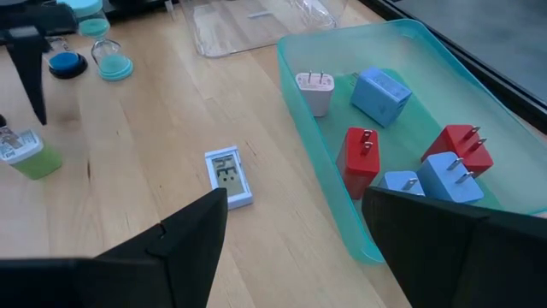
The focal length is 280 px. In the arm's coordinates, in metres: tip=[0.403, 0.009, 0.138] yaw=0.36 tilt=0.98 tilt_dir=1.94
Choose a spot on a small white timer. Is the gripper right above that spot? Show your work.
Small white timer: at (226, 174)
Going straight down, the gripper lands at: (288, 281)
Gap right in the image: about -0.061 m
Gap up in the image: about 0.097 m
Image right, in the arm's axes = (cos(yaw), sin(yaw)) = (cos(0.36), sin(0.36)) = (0.936, 0.352)
Image up, in the arm's axes = (-sin(yaw), cos(yaw)) = (-0.352, 0.936)
Move = gap right * image right + gap up * image up = -0.061 * (0.936, 0.352) + 0.097 * (-0.352, 0.936) = (-0.091, 0.069) m
New position = tip + move = (0.403, 0.009) + (-0.091, 0.069) = (0.312, 0.078) m
Distance to move = sqrt((-0.091)^2 + 0.069^2) = 0.114 m
Lined up (within 0.02 m)? 0.114 >= 0.02, so no
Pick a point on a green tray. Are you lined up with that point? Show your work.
Green tray: at (396, 46)
Going straight down, the gripper lands at: (288, 281)
Gap right in the image: about 0.146 m
Gap up in the image: about 0.274 m
Image right, in the arm's axes = (cos(yaw), sin(yaw)) = (cos(0.36), sin(0.36)) = (0.936, 0.352)
Image up, in the arm's axes = (-sin(yaw), cos(yaw)) = (-0.352, 0.936)
Move = gap right * image right + gap up * image up = 0.146 * (0.936, 0.352) + 0.274 * (-0.352, 0.936) = (0.040, 0.308) m
New position = tip + move = (0.403, 0.009) + (0.040, 0.308) = (0.443, 0.317) m
Distance to move = sqrt(0.040^2 + 0.308^2) = 0.311 m
Lined up (within 0.02 m)? 0.311 >= 0.02, so no
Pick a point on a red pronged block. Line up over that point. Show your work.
Red pronged block: at (357, 161)
Going straight down, the gripper lands at: (288, 281)
Gap right in the image: about 0.060 m
Gap up in the image: about 0.085 m
Image right, in the arm's axes = (cos(yaw), sin(yaw)) = (cos(0.36), sin(0.36)) = (0.936, 0.352)
Image up, in the arm's axes = (-sin(yaw), cos(yaw)) = (-0.352, 0.936)
Move = gap right * image right + gap up * image up = 0.060 * (0.936, 0.352) + 0.085 * (-0.352, 0.936) = (0.026, 0.101) m
New position = tip + move = (0.403, 0.009) + (0.026, 0.101) = (0.429, 0.110) m
Distance to move = sqrt(0.026^2 + 0.101^2) = 0.104 m
Lined up before the move (within 0.02 m)? 0.104 >= 0.02, so no
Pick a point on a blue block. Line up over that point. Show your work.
Blue block: at (380, 95)
Going straight down, the gripper lands at: (288, 281)
Gap right in the image: about 0.105 m
Gap up in the image: about 0.182 m
Image right, in the arm's axes = (cos(yaw), sin(yaw)) = (cos(0.36), sin(0.36)) = (0.936, 0.352)
Image up, in the arm's axes = (-sin(yaw), cos(yaw)) = (-0.352, 0.936)
Move = gap right * image right + gap up * image up = 0.105 * (0.936, 0.352) + 0.182 * (-0.352, 0.936) = (0.034, 0.207) m
New position = tip + move = (0.403, 0.009) + (0.034, 0.207) = (0.437, 0.216) m
Distance to move = sqrt(0.034^2 + 0.207^2) = 0.210 m
Lined up before the move (within 0.02 m)? 0.210 >= 0.02, so no
